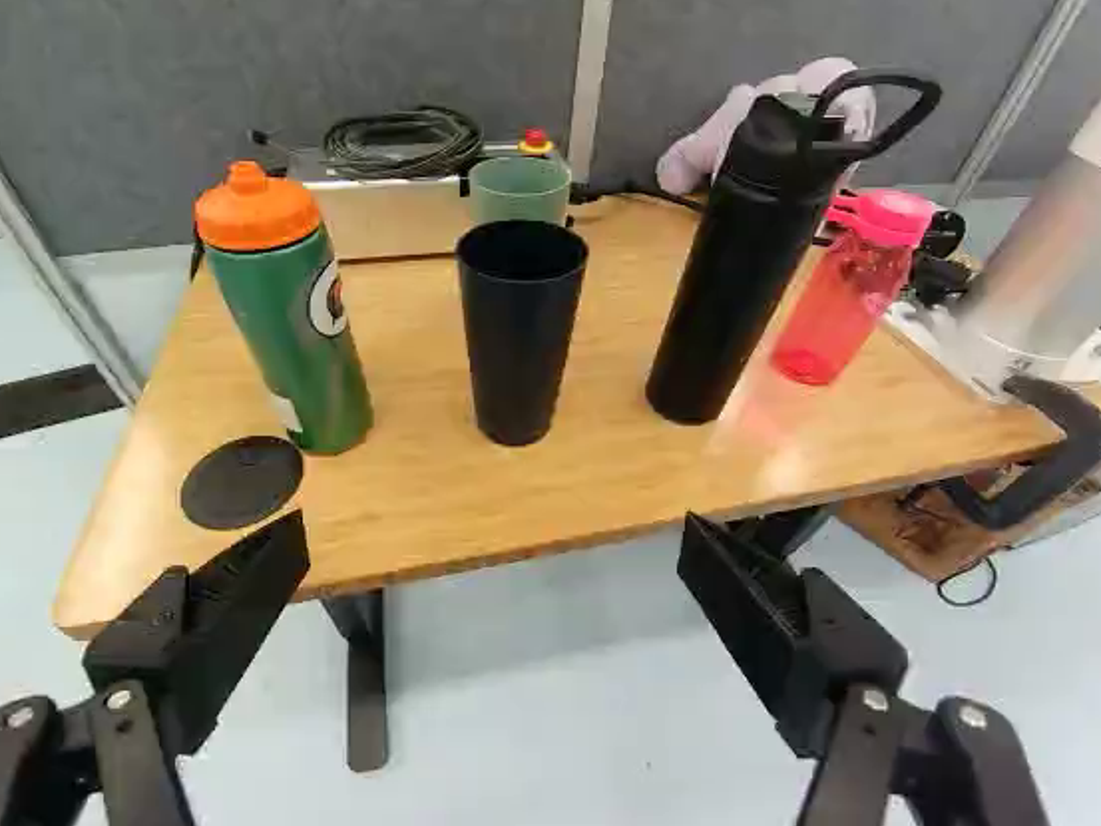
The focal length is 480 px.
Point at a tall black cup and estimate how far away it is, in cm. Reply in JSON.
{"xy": [520, 327], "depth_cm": 31.7}
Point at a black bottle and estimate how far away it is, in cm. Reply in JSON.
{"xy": [737, 257], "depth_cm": 32.1}
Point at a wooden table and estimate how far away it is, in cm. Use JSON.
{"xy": [419, 516], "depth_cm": 37.0}
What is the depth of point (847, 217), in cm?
39.8
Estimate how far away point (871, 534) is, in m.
1.144
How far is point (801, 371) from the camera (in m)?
0.477
